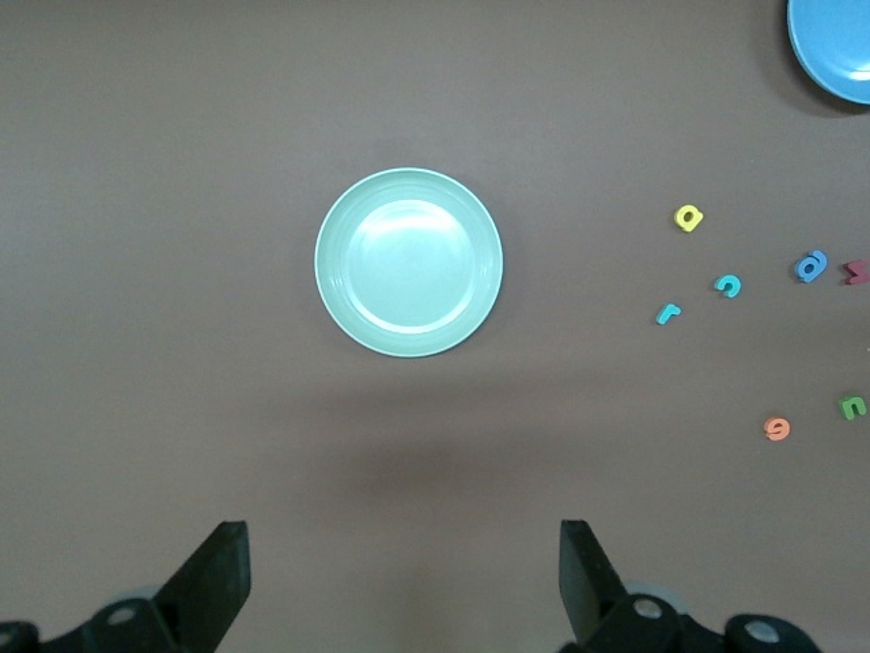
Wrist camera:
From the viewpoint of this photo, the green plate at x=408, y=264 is 0.572 m away.
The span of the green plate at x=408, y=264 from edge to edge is 0.197 m.
